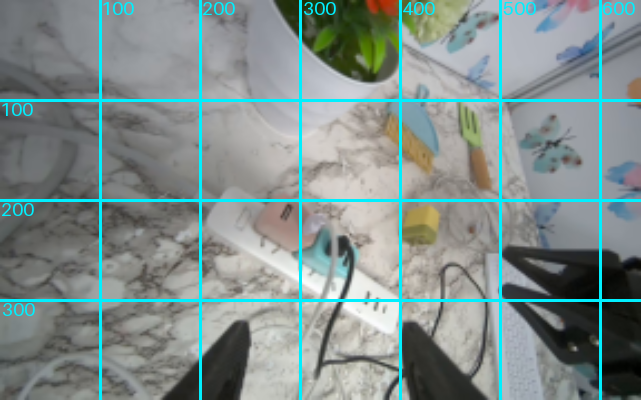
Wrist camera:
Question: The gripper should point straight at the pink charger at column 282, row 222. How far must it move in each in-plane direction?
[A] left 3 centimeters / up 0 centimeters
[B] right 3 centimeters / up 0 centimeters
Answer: [A]

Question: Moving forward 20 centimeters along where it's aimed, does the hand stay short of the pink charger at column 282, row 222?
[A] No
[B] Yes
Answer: [A]

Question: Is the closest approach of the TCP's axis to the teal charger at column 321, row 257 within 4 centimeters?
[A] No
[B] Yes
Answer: [B]

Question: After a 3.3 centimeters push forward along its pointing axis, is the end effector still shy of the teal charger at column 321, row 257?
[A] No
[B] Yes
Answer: [B]

